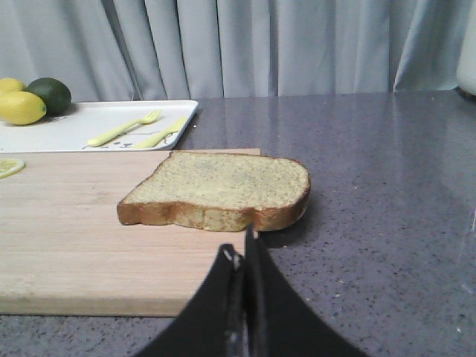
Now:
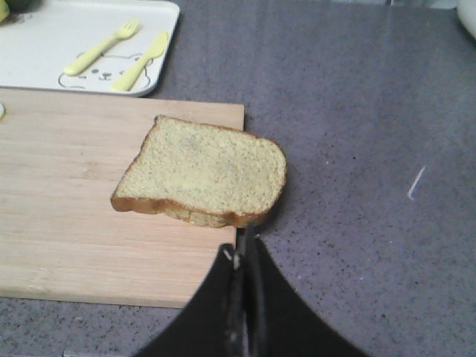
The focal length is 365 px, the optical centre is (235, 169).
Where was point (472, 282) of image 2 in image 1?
out of view
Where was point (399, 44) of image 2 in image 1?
[409, 111]
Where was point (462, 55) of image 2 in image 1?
[474, 113]
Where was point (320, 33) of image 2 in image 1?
[329, 111]
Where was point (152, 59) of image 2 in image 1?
[171, 133]
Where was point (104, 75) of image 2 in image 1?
[125, 145]
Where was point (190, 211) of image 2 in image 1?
[203, 211]
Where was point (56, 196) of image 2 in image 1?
[59, 218]
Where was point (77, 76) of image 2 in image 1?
[100, 146]
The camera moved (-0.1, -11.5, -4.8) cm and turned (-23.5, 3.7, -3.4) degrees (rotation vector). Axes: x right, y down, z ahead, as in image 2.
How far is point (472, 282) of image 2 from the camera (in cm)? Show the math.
Match in image 1: out of view, so can't triangulate
Depth ≈ 30.5 cm
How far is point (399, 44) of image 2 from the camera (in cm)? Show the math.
Match in image 1: (409, 111)
Lens distortion: small
With the camera's turn undone = (409, 111) rotated by (23.5, -3.7, 3.4) degrees = (414, -47)
Disparity in y = -47 - 44 = -91 px
Pixels from centre = -47 - 169 = -216 px
Depth = (focal length × move down - pixels from centre × move ahead) / disparity = (365 × (-11.5) - (-216) × (-4.8)) / (-91) = (-4197.5 - 1036.8) / (-91) = -5234.3 / (-91) = 57.5 cm
